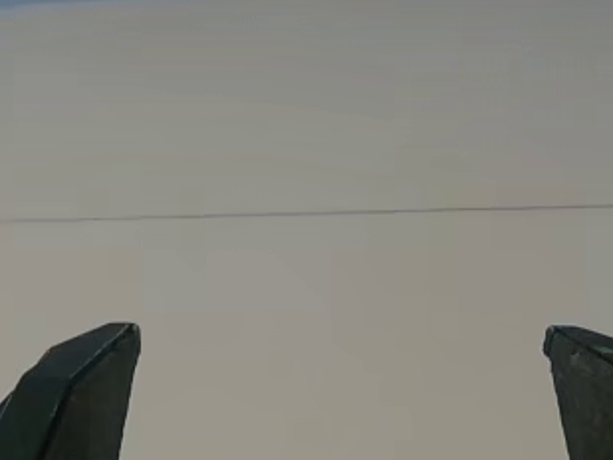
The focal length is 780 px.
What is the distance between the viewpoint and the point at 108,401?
107 millimetres

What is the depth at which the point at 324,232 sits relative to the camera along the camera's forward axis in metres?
0.396

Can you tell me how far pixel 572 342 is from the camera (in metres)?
0.117

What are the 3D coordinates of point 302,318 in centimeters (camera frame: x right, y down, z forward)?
(-0.2, 3.8, 33.1)

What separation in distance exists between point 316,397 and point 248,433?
0.100 ft

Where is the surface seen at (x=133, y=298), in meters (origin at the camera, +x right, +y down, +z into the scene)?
(-0.078, 0.031, 0.348)

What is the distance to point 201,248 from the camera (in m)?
0.386

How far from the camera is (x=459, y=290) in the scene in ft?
1.137

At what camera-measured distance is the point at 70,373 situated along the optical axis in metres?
0.098

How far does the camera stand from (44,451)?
8.6 cm

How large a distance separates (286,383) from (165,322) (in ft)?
0.224

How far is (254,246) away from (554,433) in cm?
17.5

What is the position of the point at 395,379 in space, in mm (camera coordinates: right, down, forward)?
(33, 56, 291)

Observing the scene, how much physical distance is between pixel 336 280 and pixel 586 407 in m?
0.247

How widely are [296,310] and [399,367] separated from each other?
58 millimetres

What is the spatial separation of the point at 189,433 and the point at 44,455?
18.8 cm

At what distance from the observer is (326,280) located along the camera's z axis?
0.357 meters

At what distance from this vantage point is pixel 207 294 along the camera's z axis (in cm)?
35.0
